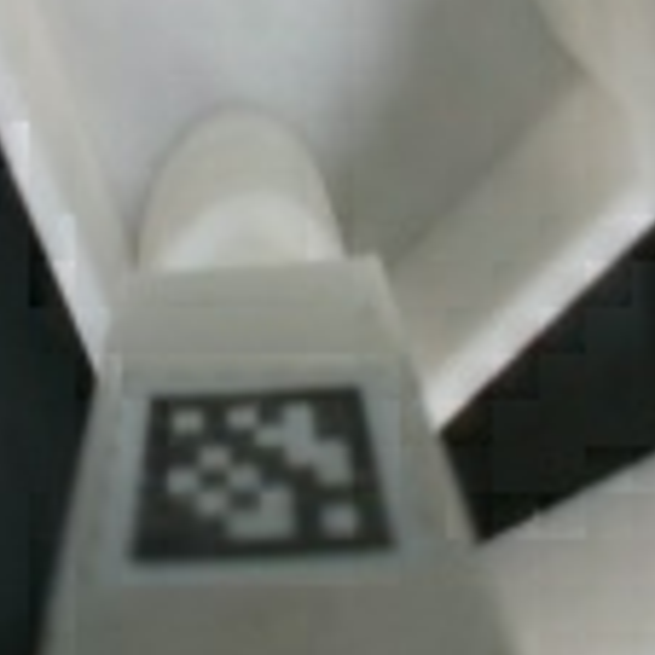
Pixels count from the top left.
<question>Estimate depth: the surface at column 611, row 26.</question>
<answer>Estimated at 12.2 cm.</answer>
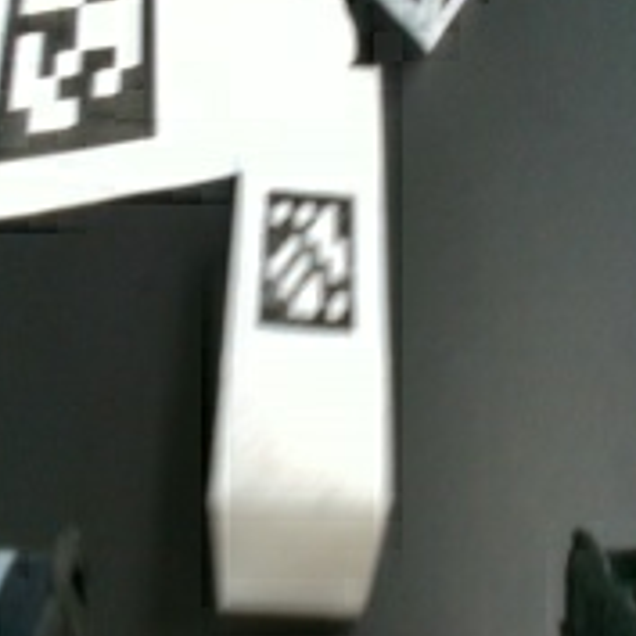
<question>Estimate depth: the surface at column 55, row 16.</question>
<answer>Estimated at 17.5 cm.</answer>
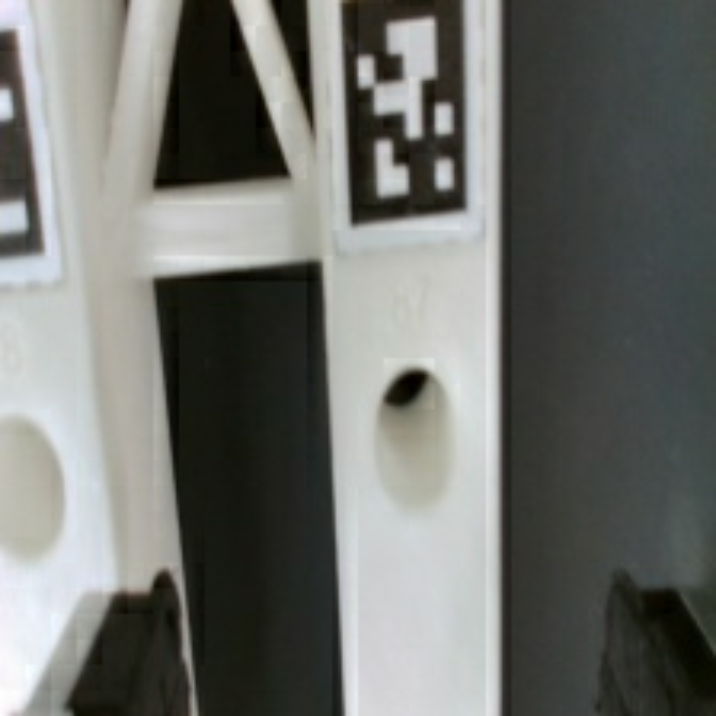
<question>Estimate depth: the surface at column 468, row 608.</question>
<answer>Estimated at 9.9 cm.</answer>
